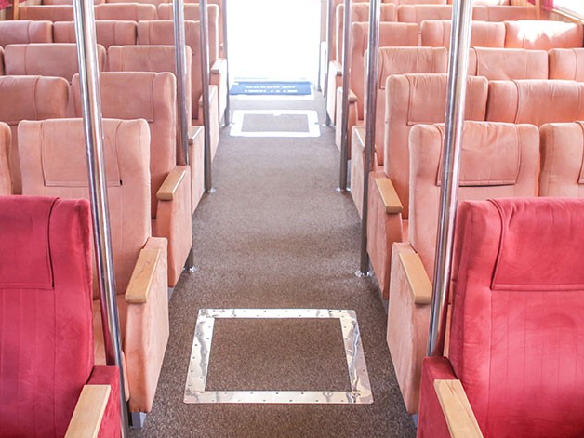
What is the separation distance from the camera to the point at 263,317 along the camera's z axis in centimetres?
393

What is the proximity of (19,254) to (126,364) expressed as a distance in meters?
0.74

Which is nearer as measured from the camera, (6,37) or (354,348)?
(354,348)

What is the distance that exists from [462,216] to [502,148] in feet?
3.27

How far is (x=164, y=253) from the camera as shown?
3237 millimetres

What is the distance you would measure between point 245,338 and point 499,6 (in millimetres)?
4785

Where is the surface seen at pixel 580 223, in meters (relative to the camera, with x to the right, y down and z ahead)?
(0.80, 0.01, 2.26)

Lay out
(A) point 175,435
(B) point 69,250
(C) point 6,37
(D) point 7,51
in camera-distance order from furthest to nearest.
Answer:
(C) point 6,37
(D) point 7,51
(A) point 175,435
(B) point 69,250

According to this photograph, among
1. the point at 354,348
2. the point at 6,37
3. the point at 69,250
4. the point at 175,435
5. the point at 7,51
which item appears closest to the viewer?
the point at 69,250

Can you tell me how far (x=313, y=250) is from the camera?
15.4 ft

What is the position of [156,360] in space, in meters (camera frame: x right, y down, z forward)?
(-0.51, 0.54, 3.07)

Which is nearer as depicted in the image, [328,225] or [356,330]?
[356,330]

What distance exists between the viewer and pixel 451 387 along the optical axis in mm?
2254

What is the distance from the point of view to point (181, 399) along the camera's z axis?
326 cm

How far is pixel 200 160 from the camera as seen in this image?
5.15m

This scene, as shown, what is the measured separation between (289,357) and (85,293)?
150 centimetres

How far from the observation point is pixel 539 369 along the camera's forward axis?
233cm

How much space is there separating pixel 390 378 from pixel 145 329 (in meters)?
1.15

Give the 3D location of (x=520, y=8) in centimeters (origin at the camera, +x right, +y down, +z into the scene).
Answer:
(210, -193, 736)

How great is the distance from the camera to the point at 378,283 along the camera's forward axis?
3.99 metres

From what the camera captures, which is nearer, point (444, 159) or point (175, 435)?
point (444, 159)

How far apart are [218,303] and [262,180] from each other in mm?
2007

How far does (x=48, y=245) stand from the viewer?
7.29ft
